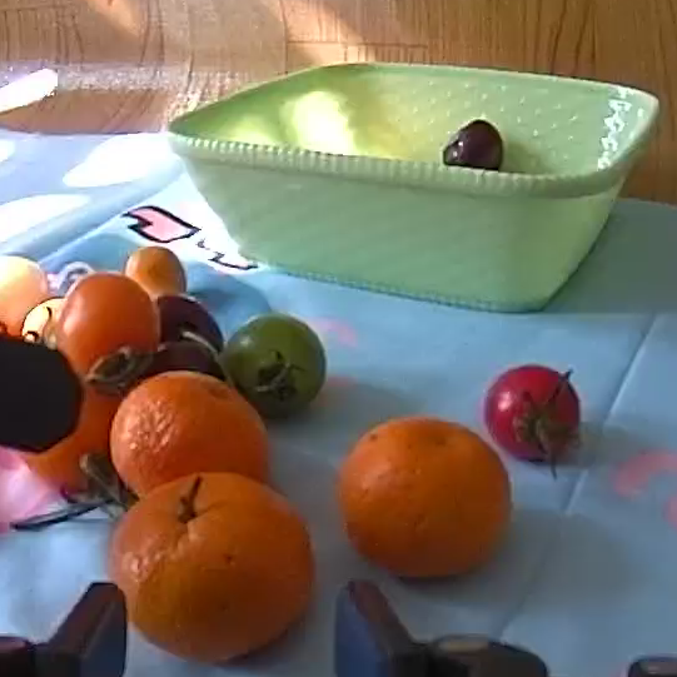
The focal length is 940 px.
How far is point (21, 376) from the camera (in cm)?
14.7
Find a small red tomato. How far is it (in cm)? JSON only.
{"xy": [529, 408], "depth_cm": 22.5}
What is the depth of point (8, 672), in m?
0.098
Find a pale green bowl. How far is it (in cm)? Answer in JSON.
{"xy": [320, 170], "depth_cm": 30.2}
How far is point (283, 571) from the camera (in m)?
0.161
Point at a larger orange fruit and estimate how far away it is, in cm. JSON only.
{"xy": [424, 498], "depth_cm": 19.0}
